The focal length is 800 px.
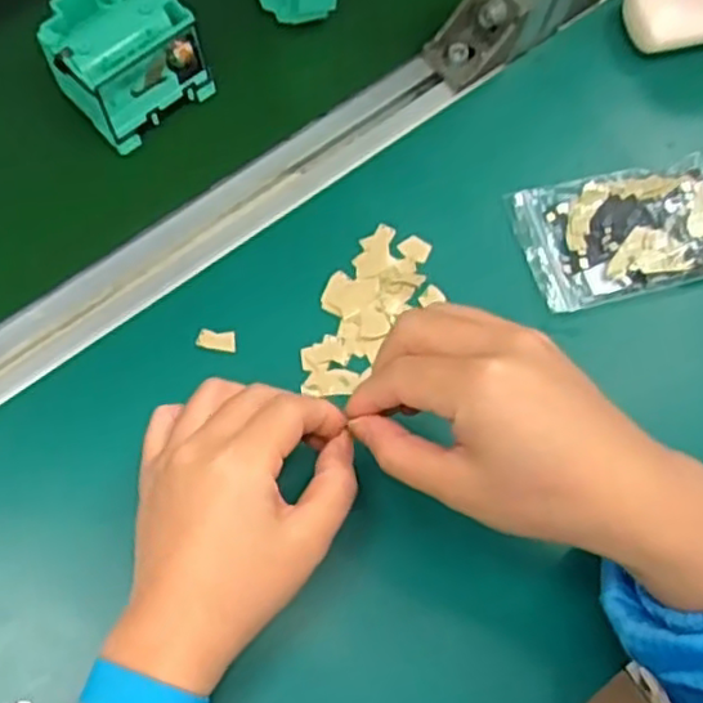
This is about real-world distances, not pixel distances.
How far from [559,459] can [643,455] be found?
0.047 m

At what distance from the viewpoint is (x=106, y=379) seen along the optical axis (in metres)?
0.412

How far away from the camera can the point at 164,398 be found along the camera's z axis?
413 millimetres

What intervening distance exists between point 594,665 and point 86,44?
421mm

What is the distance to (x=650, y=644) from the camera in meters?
0.333

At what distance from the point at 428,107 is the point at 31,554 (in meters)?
0.344

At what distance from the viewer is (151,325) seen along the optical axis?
431 millimetres

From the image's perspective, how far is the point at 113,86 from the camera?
0.465m

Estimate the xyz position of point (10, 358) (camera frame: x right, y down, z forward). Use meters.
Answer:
(-0.178, 0.004, 0.405)

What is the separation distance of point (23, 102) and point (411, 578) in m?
0.342

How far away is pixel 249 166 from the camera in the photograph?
0.475 metres

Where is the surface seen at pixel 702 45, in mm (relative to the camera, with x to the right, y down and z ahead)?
(201, -172, 533)

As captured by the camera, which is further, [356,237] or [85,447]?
[356,237]

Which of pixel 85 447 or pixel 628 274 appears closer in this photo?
pixel 85 447

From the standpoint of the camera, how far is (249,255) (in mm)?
456

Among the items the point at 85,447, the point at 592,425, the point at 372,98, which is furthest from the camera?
the point at 372,98

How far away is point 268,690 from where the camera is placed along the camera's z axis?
1.208 feet

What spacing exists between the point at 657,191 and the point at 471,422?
0.814 feet

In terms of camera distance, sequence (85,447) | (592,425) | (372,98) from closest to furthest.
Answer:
(592,425) → (85,447) → (372,98)

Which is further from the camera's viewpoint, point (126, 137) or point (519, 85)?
point (519, 85)

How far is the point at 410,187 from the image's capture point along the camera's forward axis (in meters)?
0.491

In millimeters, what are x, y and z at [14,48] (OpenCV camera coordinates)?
(-190, -167, 464)

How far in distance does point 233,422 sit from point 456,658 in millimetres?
169
